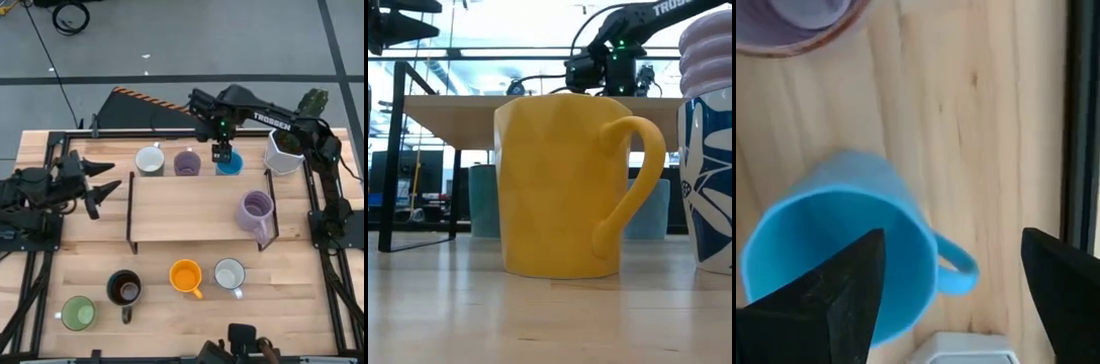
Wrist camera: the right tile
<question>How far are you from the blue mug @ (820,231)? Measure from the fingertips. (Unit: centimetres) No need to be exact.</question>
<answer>~15 centimetres.</answer>
